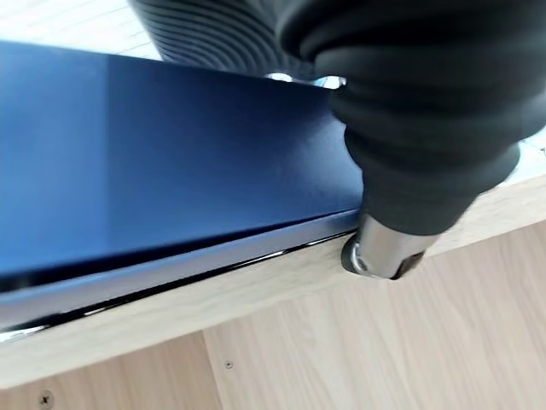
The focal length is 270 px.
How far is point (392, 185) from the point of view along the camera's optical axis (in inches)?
2.92

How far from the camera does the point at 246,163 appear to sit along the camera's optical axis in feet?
0.32

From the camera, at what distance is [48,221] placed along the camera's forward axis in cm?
7.3

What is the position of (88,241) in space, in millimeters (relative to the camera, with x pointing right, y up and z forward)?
(-53, -6, 75)

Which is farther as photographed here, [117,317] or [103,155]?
[117,317]

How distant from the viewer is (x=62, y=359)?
11.5 cm

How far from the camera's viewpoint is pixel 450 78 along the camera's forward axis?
5.1cm

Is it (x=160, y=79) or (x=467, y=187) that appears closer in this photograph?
(x=467, y=187)

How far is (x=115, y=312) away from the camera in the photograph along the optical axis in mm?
110

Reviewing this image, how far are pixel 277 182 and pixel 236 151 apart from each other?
19mm

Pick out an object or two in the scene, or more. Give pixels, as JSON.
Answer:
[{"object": "folder", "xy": [171, 153]}]

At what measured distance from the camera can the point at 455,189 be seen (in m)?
0.07

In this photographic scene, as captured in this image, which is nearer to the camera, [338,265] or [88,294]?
[88,294]

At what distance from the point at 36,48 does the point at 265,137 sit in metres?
0.08

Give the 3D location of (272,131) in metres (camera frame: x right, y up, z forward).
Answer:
(-0.003, 0.034, 0.104)

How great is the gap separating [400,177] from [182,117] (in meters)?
0.07

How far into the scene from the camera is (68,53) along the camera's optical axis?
8.8cm

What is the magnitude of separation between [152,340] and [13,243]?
0.07 meters
